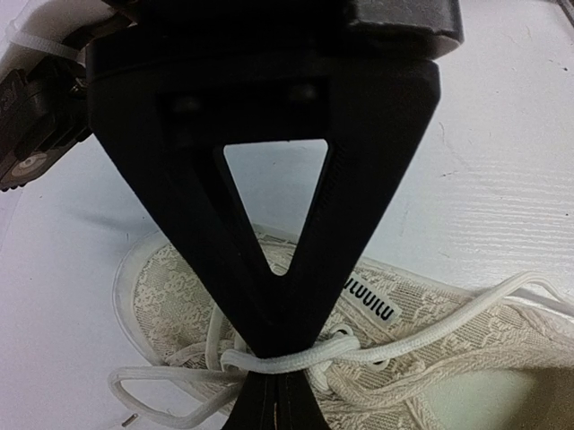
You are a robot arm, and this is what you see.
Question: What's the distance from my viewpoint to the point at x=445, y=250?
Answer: 144 mm.

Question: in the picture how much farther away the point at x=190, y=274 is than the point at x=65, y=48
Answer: 79 mm.

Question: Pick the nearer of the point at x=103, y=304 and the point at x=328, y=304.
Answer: The point at x=328, y=304.

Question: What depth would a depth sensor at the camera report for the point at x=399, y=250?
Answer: 153 mm.

